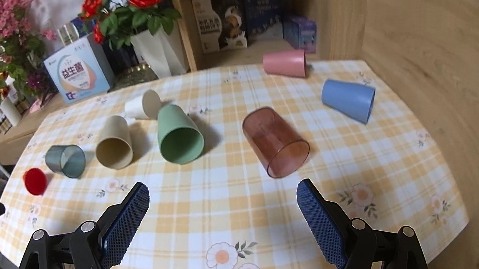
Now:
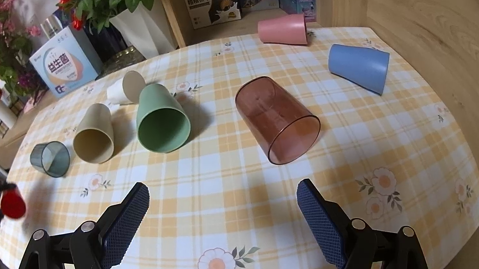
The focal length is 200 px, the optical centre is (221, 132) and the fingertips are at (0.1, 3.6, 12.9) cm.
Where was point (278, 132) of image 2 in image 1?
[275, 152]
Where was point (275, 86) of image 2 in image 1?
[275, 114]
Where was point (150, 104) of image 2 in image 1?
[171, 123]
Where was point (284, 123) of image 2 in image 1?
[281, 145]
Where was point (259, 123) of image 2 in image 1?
[261, 144]
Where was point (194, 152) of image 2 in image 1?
[205, 165]
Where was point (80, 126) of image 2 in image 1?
[102, 134]
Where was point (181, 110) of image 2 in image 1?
[198, 130]
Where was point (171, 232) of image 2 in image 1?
[184, 229]
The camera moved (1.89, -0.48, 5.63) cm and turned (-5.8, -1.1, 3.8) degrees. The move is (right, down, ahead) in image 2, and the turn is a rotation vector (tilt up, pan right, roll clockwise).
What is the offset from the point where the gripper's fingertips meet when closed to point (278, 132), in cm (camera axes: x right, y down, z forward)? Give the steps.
In image 1: (275, 152)
Lens distortion: small
Corrected for the turn = (275, 152) rotated by (5.8, 1.1, -3.8) degrees = (279, 128)
Parallax in y = 128 - 132 = -4 px, too small to triangulate
Depth by eye ≈ 18.2 cm
Right of the camera ≈ 5.3 cm
Down from the camera ≈ 0.1 cm
From the fingertips = (right, down, depth) - fingertips = (5.3, 0.1, 18.2) - (0.1, 3.6, 12.9) = (5.2, -3.5, 5.3) cm
Between the fingers? no
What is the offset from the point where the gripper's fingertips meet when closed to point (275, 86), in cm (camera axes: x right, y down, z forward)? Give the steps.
In image 1: (275, 114)
Lens distortion: small
Corrected for the turn = (275, 114) rotated by (5.8, 1.1, -3.8) degrees = (278, 89)
Parallax in x = 278 - 275 = 3 px, too small to triangulate
Depth by eye ≈ 22.5 cm
Right of the camera ≈ 6.3 cm
Down from the camera ≈ -5.4 cm
From the fingertips = (right, down, depth) - fingertips = (6.3, -5.4, 22.5) - (0.1, 3.6, 12.9) = (6.2, -9.0, 9.6) cm
Between the fingers? no
